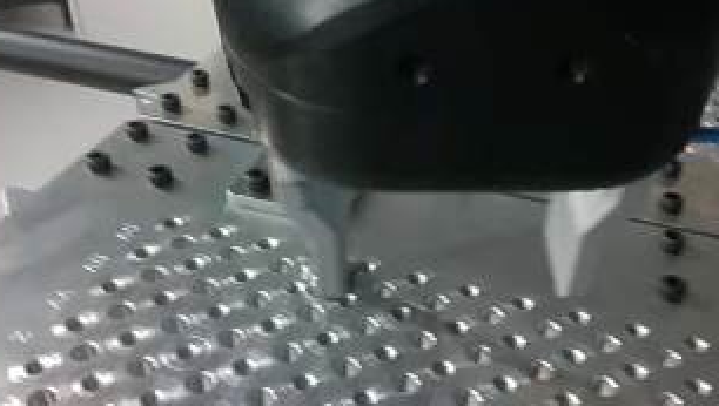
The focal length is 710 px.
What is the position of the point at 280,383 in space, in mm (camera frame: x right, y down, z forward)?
(-25, 56, 222)

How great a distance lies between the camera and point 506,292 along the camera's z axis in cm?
25.9

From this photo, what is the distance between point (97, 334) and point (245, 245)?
6.3cm

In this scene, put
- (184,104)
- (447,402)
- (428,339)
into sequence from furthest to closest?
1. (184,104)
2. (428,339)
3. (447,402)

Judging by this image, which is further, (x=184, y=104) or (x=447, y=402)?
(x=184, y=104)

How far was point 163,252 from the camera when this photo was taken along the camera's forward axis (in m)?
0.27

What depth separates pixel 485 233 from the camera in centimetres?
28.8

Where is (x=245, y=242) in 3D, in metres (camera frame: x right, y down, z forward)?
(-0.044, 0.016, 0.279)

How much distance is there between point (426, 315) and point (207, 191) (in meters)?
0.11

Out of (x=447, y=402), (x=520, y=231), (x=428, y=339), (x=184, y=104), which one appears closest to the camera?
(x=447, y=402)

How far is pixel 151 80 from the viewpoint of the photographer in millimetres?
467

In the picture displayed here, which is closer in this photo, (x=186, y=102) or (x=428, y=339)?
(x=428, y=339)

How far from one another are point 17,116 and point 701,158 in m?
1.75

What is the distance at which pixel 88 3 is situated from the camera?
1815 mm

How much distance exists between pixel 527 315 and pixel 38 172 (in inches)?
60.67

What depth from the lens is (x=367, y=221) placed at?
29.2cm

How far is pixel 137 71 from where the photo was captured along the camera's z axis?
18.47 inches

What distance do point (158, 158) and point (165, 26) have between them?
1.55 meters

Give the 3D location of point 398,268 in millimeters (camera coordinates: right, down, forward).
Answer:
(15, 25, 269)

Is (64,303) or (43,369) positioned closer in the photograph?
(43,369)

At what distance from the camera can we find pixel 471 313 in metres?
0.25

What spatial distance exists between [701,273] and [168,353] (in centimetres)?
19.9

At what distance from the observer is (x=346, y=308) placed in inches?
9.87
